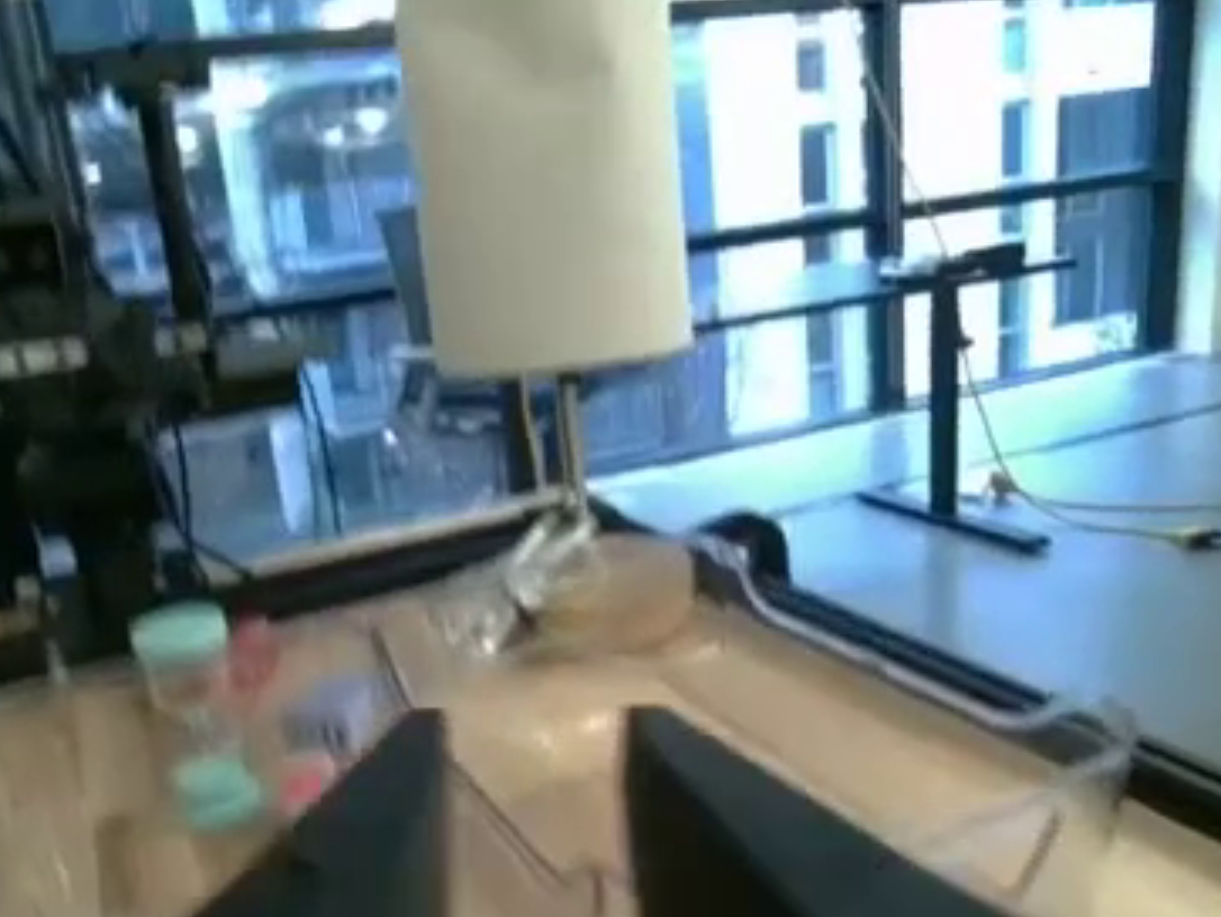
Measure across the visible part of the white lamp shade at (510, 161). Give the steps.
Physical size ≈ 14.5 cm
Edges: (417, 168), (676, 150)
Size in the image = √((676 - 417)² + (168 - 150)²) = 260 px
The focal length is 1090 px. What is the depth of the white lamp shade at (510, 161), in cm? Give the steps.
Depth = focal length × physical size / size in the image = 1090 × 14.5 / 260 = 60.8 cm
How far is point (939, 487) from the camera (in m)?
3.619
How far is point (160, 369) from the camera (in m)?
0.595
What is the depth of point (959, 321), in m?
3.391
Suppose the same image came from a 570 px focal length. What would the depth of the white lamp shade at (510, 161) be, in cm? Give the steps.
Depth = focal length × physical size / size in the image = 570 × 14.5 / 260 = 31.8 cm
